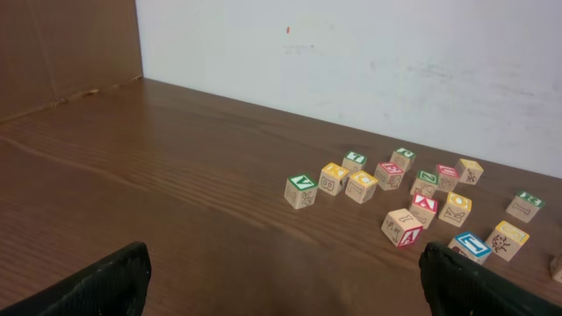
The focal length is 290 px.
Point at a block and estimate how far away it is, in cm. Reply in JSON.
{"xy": [457, 207], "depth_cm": 36.8}
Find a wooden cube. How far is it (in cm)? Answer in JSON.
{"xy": [506, 240], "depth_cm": 33.2}
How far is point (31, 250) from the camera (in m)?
0.27
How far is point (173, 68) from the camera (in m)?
0.67
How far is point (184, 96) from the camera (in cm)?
63.8
